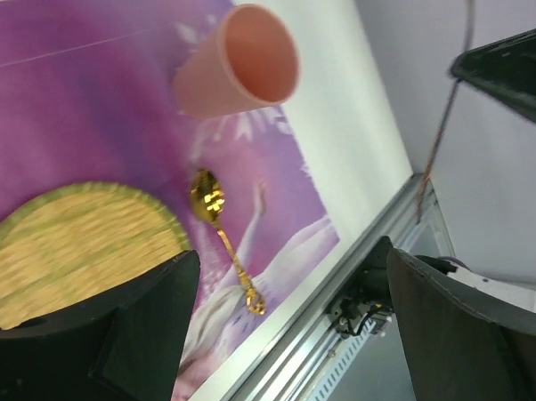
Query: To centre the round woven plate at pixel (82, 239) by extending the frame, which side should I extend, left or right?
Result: Left
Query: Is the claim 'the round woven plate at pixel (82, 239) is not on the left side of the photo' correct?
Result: No
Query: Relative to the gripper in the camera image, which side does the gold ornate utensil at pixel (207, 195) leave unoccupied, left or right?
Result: Right
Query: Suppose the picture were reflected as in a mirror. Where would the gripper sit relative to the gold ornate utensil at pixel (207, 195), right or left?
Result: Left
